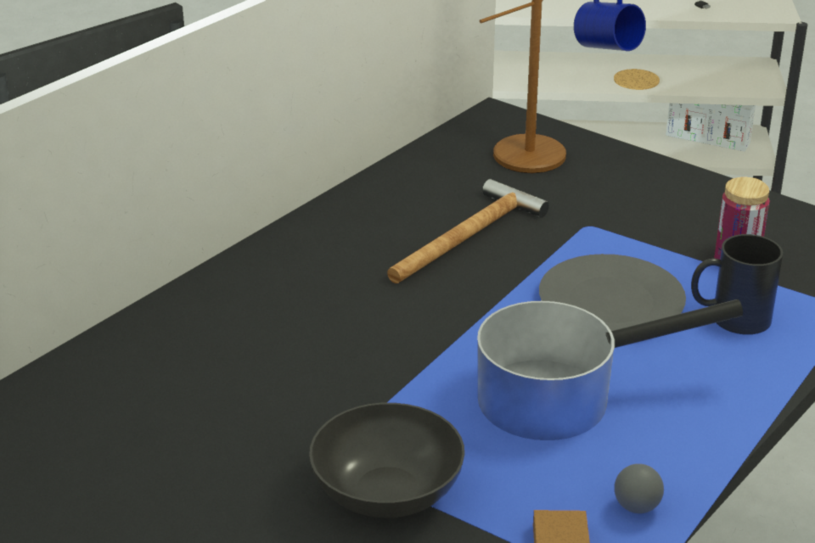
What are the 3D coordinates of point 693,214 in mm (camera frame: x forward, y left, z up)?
(2207, -446, 90)

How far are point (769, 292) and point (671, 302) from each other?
0.14m

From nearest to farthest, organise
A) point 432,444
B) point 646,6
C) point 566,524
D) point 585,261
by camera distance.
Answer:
point 566,524 → point 432,444 → point 585,261 → point 646,6

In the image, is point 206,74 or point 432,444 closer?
point 432,444

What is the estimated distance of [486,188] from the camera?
2241 mm

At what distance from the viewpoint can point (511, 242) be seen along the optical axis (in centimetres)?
213.8

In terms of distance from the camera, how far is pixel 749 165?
2939 mm

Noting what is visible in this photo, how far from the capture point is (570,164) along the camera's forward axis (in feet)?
7.70

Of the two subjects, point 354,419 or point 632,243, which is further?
point 632,243

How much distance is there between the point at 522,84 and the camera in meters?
2.90

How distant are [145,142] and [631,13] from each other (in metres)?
0.89

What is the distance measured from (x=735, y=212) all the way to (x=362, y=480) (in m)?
0.70

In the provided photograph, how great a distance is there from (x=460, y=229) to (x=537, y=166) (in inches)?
10.12

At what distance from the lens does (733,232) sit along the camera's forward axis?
6.637ft

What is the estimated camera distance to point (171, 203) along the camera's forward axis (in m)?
2.00

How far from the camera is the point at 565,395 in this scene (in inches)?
67.13

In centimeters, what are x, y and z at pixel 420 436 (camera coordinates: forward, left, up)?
(170.5, -1.6, -19.9)

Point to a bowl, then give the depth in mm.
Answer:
(387,458), 1704 mm

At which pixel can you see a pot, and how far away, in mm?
(560, 354), 1864 mm
